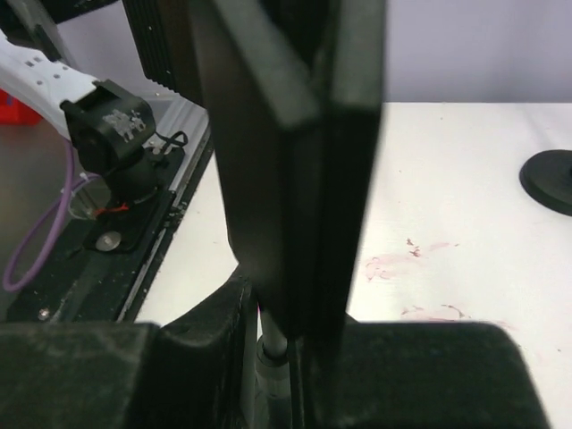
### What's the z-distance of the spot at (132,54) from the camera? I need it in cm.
63.9

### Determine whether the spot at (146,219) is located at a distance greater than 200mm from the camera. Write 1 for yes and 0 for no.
1

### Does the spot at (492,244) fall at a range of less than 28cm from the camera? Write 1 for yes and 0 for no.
0

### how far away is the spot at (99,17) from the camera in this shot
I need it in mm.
597

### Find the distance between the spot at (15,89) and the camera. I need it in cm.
38.6

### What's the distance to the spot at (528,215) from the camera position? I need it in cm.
40.1

